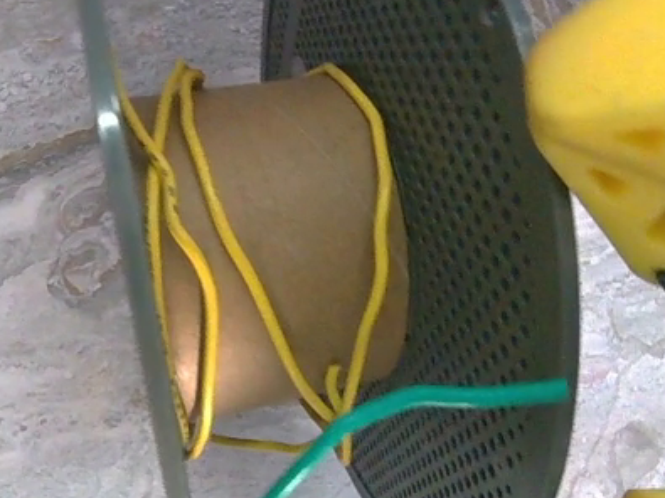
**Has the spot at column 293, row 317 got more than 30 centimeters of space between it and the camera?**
no

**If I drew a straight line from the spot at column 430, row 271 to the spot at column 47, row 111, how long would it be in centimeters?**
19.3

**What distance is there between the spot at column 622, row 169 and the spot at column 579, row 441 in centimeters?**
27.3

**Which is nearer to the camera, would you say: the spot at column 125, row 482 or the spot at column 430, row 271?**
spot at column 430, row 271

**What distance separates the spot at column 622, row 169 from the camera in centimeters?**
9.0

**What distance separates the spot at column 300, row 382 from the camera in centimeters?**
16.1

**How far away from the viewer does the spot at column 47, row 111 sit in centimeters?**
27.1

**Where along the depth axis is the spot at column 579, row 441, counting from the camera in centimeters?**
32.7

